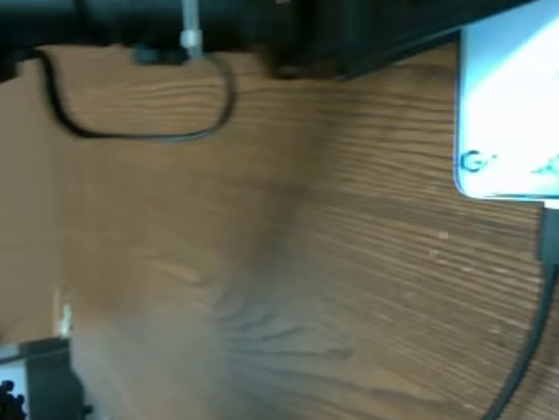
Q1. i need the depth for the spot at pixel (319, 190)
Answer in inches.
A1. I'd say 12.8 in.

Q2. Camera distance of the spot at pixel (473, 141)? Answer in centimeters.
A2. Approximately 22.2 cm.

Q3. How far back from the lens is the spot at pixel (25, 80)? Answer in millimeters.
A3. It's 779 mm away.

